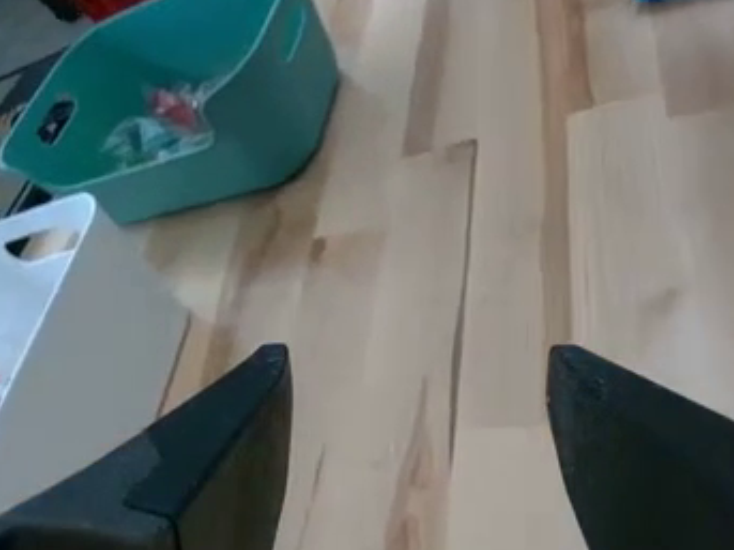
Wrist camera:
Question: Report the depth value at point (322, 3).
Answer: Roughly 52 centimeters from the viewpoint.

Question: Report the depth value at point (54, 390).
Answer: Roughly 28 centimeters from the viewpoint.

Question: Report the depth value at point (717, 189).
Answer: Roughly 26 centimeters from the viewpoint.

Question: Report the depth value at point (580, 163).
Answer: Roughly 30 centimeters from the viewpoint.

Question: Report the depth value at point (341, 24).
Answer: Roughly 48 centimeters from the viewpoint.

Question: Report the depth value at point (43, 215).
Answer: Roughly 35 centimeters from the viewpoint.

